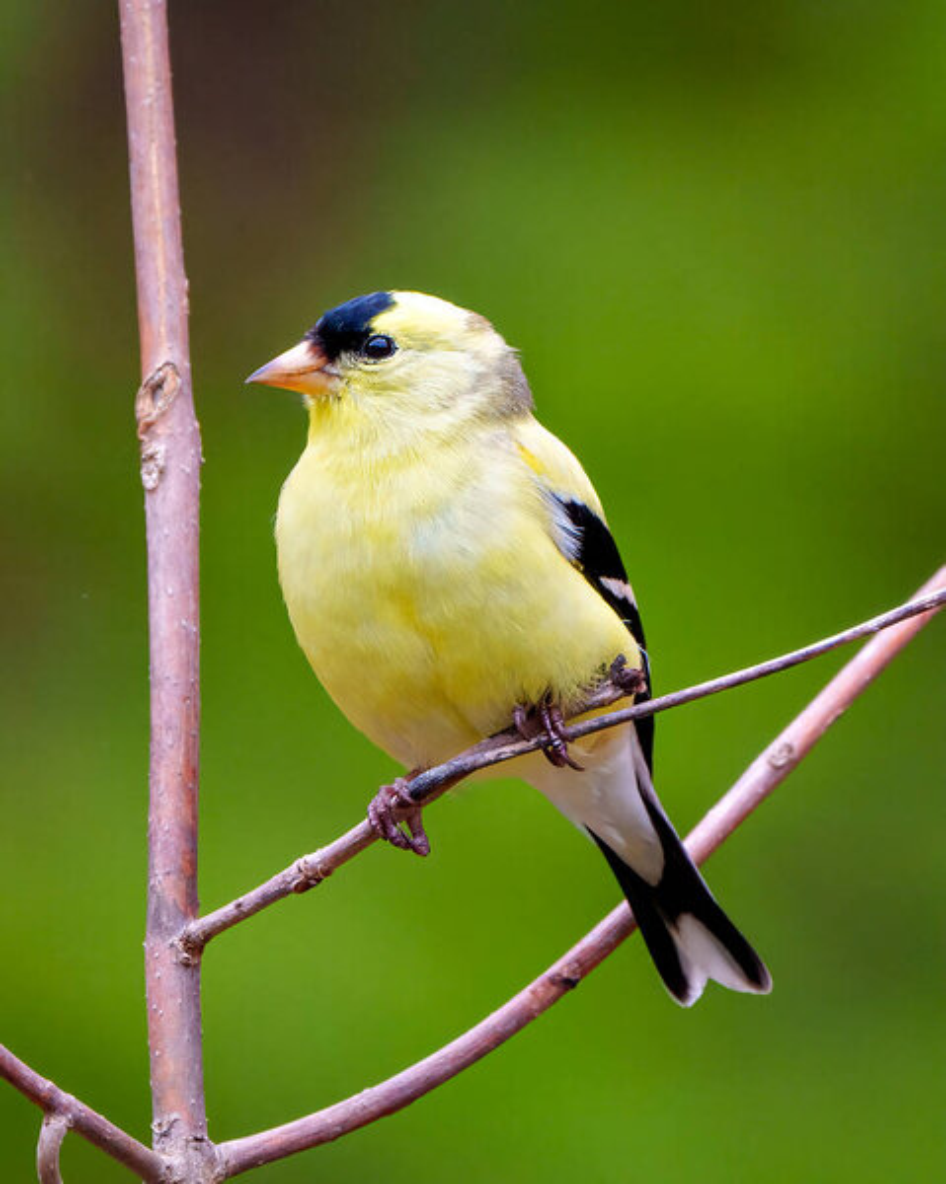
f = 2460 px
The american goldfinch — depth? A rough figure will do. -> Close to 34 cm.
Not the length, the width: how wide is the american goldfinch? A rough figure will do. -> About 5 cm, judging by the image.
